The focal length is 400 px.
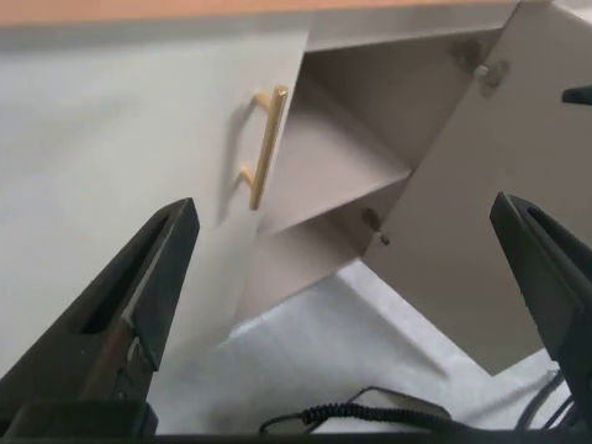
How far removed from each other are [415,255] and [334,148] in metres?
0.286

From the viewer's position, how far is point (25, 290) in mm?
345

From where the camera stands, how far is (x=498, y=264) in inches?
27.35

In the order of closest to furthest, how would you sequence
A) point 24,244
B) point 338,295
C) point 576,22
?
1. point 24,244
2. point 576,22
3. point 338,295

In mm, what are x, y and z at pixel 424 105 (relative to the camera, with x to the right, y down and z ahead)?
(224, -202, 687)

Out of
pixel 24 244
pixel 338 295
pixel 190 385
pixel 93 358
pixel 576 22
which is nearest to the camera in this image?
pixel 93 358

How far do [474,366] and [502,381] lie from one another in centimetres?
8.2

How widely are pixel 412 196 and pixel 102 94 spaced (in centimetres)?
62.7

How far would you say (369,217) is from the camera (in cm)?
89.0

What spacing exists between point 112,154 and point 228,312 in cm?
44.7

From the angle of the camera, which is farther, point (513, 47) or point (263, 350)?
point (263, 350)

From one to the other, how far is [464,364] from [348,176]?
2.031ft

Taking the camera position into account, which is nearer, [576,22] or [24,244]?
[24,244]

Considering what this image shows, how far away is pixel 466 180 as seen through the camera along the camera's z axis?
672 mm

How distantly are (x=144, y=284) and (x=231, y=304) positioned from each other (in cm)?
59.5

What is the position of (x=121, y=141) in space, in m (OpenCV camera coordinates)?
(-0.124, -0.057, 0.292)

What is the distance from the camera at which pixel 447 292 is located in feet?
2.651

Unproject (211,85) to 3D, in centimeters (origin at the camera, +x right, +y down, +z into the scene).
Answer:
(-6.3, -10.2, 30.4)

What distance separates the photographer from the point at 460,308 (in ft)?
2.630

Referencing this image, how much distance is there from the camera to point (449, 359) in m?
0.980

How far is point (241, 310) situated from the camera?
0.792m

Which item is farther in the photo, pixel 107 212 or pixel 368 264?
pixel 368 264

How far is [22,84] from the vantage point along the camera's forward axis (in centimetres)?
22.2
